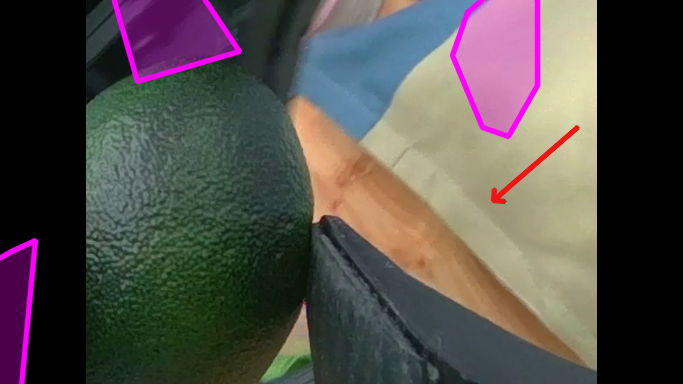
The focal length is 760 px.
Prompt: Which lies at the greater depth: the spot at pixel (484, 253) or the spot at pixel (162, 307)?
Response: Out of the spot at pixel (484, 253) and the spot at pixel (162, 307), the one further from the camera is the spot at pixel (484, 253).

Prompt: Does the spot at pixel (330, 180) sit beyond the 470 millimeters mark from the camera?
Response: yes

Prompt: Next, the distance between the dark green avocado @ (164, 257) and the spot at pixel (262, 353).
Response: The distance separating the dark green avocado @ (164, 257) and the spot at pixel (262, 353) is roughly 28 millimeters.

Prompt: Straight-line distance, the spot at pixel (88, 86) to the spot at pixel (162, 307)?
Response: The vector from the spot at pixel (88, 86) to the spot at pixel (162, 307) has a length of 86 millimeters.

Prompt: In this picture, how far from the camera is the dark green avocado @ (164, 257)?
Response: Relative to the camera, the dark green avocado @ (164, 257) sits at a depth of 128 millimeters.

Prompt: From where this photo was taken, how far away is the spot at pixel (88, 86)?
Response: Looking through the camera, the spot at pixel (88, 86) is about 190 millimeters away.

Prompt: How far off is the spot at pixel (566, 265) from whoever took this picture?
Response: From where the picture was taken, the spot at pixel (566, 265) is about 447 millimeters away.

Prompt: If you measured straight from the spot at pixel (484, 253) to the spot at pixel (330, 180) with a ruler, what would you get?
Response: Taking depth into account, the spot at pixel (484, 253) and the spot at pixel (330, 180) are 158 millimeters apart.

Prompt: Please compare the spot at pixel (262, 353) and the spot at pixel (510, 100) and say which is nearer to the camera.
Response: Of the spot at pixel (262, 353) and the spot at pixel (510, 100), nearest the camera position is the spot at pixel (262, 353).

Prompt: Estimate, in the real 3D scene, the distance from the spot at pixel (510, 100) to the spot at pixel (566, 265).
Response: Measured point to point, the spot at pixel (510, 100) and the spot at pixel (566, 265) are 95 millimeters apart.

